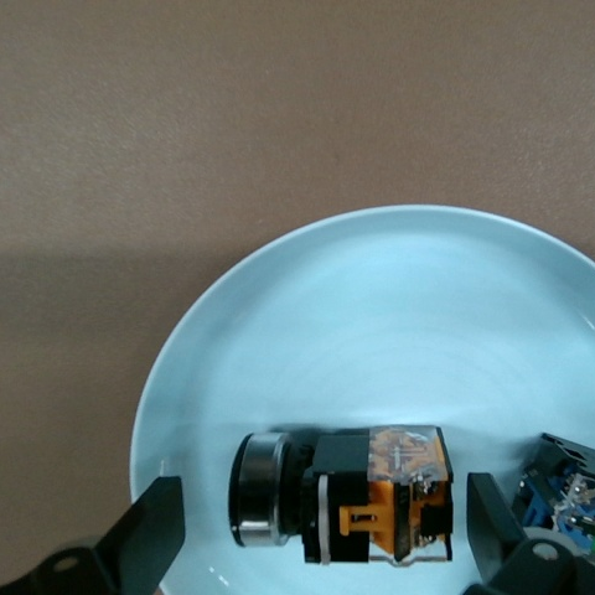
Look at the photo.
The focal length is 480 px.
Operator: Please say which is closer to the gripper's fingertips: the orange switch at (355, 497) or the light blue plate at (417, 311).
Robot: the orange switch
Operator: For lining up with the green-capped blue switch at (591, 520), which lateral direction is correct for the gripper?
Robot: right
Operator: I need the image direction: is the green-capped blue switch at (591, 520) up or down from the light blue plate at (417, 311) in this shot?
Robot: down
